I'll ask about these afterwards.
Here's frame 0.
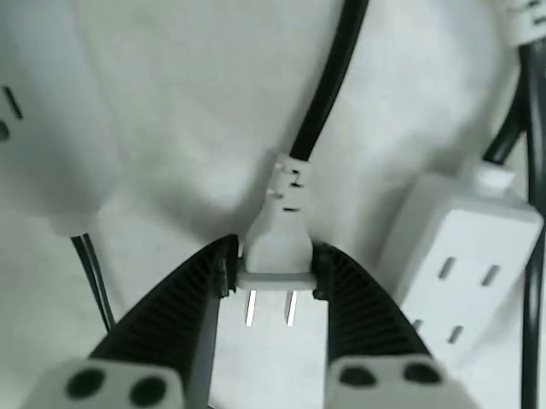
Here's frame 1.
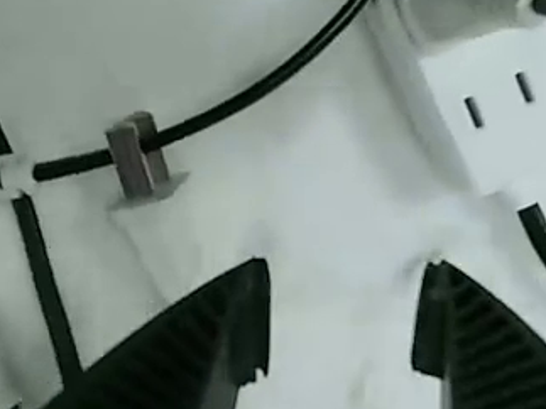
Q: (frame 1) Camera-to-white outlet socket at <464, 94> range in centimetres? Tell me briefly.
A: Approximately 15.8 cm.
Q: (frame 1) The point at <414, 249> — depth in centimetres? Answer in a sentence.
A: It's roughly 18.0 cm from the lens.
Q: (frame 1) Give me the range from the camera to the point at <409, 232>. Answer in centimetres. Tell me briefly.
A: Looks like 17.9 cm.
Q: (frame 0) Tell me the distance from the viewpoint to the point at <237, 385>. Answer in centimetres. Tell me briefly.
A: About 16.6 cm.
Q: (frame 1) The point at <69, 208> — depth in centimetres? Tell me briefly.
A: Somewhere near 17.6 cm.
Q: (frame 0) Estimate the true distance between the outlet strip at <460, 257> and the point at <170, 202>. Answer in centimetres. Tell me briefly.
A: Estimated: 8.2 cm.
